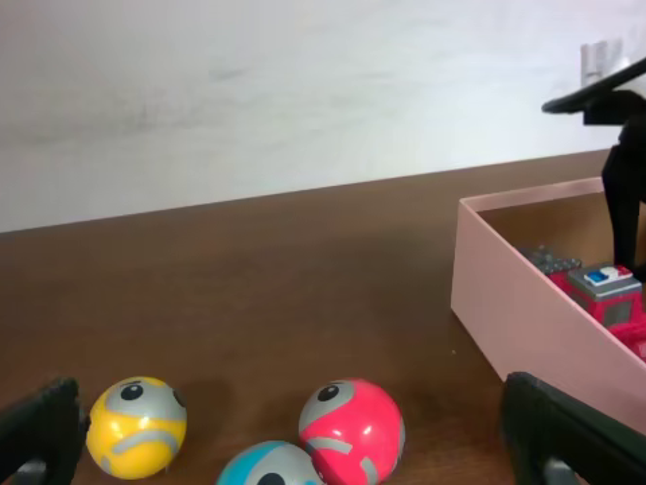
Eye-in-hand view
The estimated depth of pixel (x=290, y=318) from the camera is 388 millimetres.
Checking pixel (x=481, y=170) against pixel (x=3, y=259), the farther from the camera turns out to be pixel (x=481, y=170).
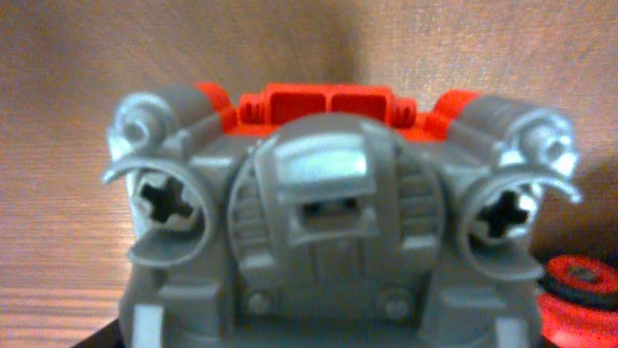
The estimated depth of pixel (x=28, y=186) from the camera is 142 millimetres.
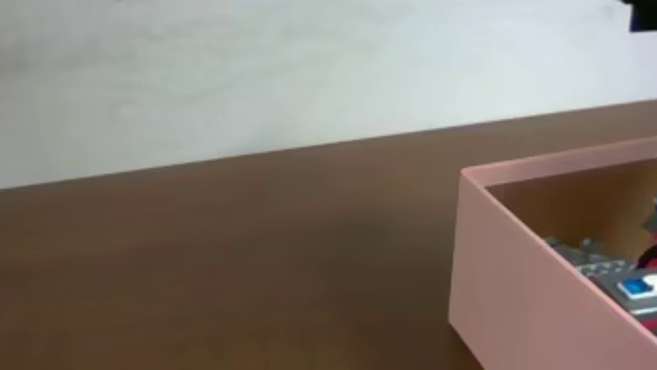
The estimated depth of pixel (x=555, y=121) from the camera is 667 millimetres.
